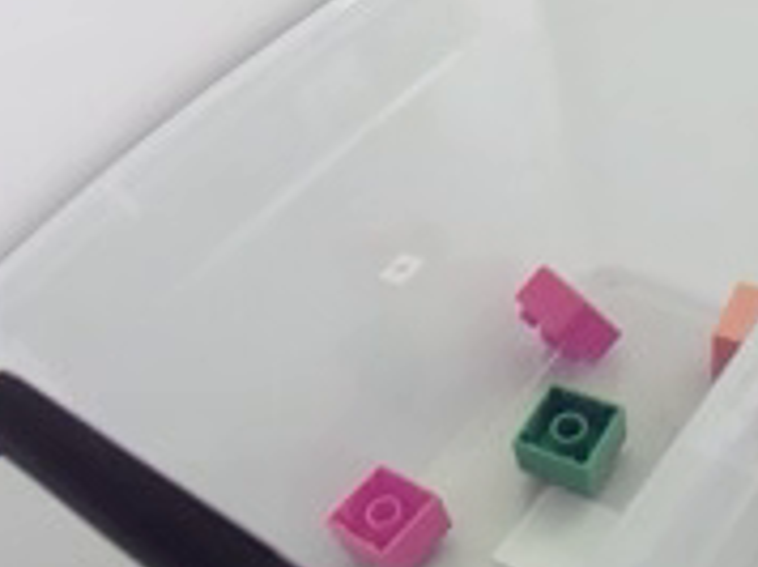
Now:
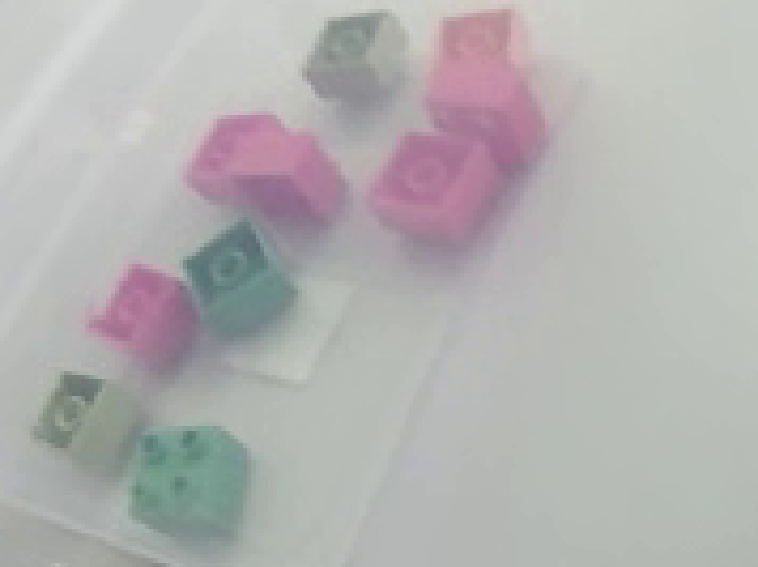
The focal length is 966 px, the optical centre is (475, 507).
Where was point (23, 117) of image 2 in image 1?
[703, 434]
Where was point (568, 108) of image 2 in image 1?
out of view
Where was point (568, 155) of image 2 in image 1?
out of view
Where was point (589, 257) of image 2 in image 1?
out of view
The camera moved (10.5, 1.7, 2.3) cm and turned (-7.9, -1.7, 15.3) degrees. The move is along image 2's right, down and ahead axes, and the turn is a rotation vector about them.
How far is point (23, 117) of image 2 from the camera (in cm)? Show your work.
Same point in image 1: (703, 434)
Lens distortion: too large to triangulate
Depth by eye ≈ 12.9 cm
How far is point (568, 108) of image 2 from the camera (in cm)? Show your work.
Same point in image 1: out of view, so can't triangulate
Depth by eye ≈ 33.2 cm
